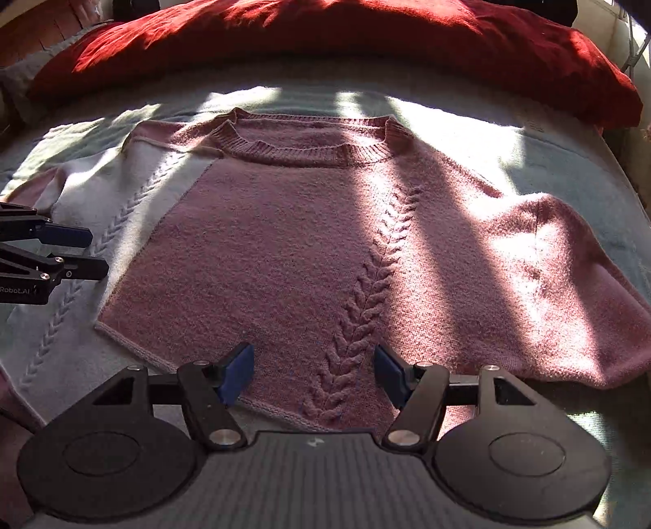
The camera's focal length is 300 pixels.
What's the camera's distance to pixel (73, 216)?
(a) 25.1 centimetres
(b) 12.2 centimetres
a
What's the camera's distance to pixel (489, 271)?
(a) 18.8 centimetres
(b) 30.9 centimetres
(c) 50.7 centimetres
a
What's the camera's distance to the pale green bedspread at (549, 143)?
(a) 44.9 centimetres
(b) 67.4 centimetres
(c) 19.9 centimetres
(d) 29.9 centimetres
d
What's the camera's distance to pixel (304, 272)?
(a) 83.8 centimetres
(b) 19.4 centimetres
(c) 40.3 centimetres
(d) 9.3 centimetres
b
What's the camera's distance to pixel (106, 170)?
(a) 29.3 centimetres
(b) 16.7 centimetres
a
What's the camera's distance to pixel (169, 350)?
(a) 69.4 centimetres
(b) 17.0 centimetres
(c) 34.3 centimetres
b
